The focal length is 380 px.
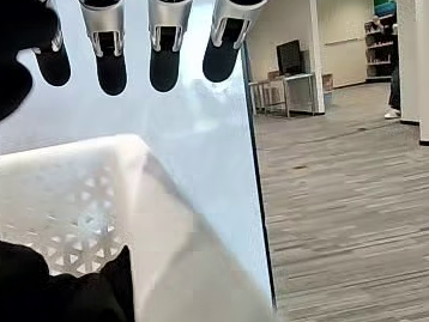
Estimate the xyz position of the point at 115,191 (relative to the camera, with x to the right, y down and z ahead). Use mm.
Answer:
(-75, 23, 281)

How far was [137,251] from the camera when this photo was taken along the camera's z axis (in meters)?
0.12

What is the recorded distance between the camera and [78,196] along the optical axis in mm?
277

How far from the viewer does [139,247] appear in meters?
0.12

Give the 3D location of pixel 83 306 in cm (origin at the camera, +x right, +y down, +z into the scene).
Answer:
(-3.4, 3.9, 9.4)

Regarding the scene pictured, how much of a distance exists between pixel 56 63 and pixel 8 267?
90mm

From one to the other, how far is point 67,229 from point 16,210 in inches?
1.65

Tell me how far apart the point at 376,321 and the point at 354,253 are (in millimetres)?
487

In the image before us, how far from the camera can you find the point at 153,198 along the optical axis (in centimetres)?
15.3

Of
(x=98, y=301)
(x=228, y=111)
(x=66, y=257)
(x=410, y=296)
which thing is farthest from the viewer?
(x=410, y=296)

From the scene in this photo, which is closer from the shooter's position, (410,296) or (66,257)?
(66,257)

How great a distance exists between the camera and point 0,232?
26.0 centimetres

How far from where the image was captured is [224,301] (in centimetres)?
8.9

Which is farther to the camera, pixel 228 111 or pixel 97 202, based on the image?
pixel 228 111

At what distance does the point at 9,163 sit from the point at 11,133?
0.25m

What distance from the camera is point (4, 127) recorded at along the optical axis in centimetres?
47.1

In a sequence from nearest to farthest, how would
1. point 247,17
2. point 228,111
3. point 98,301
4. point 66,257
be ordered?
point 98,301
point 247,17
point 66,257
point 228,111

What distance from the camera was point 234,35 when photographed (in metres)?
0.14

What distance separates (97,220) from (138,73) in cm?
29.6

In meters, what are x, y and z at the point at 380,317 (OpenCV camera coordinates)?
(0.555, 0.541, 1.429)

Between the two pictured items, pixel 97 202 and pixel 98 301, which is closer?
pixel 98 301

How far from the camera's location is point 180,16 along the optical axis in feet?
0.46

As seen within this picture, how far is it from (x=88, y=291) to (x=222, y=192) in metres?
0.47
